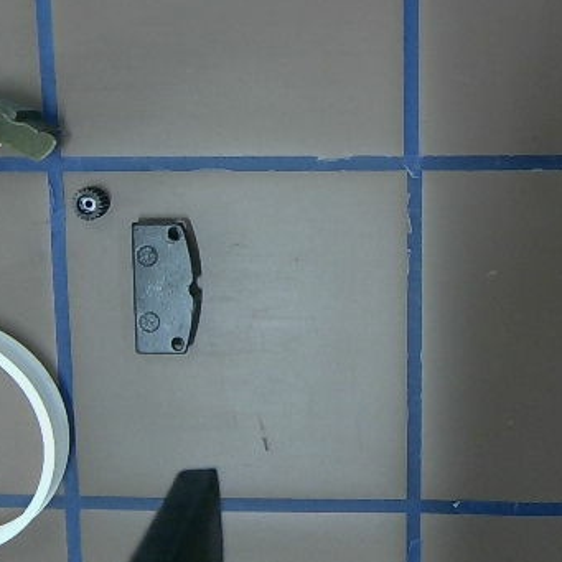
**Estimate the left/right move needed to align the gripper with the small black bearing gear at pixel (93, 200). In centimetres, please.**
left 21.0

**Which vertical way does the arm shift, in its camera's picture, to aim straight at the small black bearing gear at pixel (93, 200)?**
up

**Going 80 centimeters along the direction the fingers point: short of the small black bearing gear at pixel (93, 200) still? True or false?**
false

